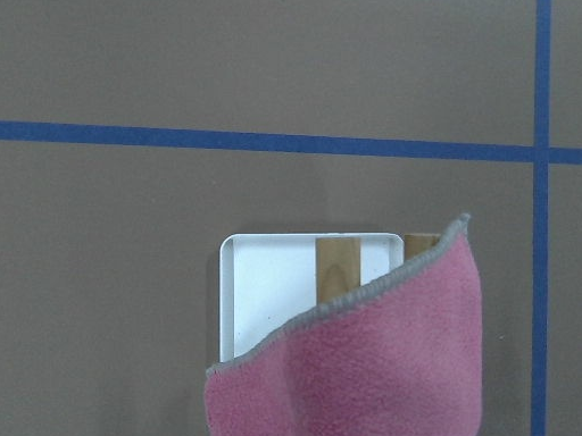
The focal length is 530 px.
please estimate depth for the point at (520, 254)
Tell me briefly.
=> Depth: 32.4 centimetres.
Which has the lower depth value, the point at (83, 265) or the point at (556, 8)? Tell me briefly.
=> Going with the point at (83, 265).
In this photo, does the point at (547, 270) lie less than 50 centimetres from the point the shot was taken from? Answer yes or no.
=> yes
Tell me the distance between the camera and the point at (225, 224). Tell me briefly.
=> 29.8 centimetres, roughly.
